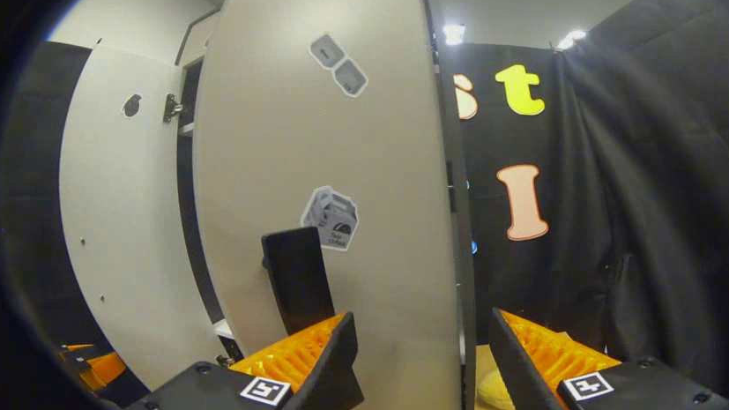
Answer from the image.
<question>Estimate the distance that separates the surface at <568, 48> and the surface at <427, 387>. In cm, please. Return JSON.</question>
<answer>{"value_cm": 150}</answer>
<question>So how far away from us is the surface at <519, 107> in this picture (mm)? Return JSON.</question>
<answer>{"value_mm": 940}</answer>
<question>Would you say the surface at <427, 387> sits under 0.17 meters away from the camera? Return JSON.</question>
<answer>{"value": false}</answer>
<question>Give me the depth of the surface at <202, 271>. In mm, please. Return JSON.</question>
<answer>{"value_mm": 493}</answer>
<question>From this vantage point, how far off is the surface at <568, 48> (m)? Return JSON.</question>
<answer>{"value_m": 0.85}</answer>
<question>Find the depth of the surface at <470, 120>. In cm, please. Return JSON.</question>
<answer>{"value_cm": 95}</answer>
